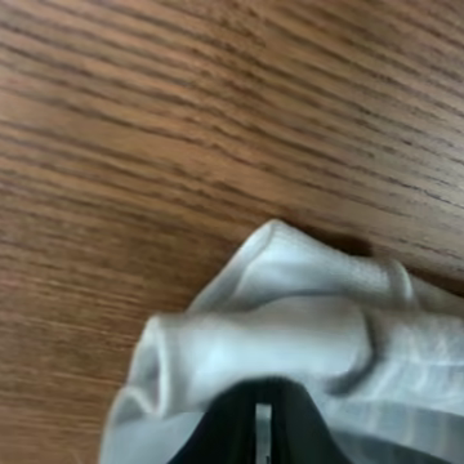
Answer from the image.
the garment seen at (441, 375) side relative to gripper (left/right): right
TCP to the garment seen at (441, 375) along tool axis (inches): 0.3
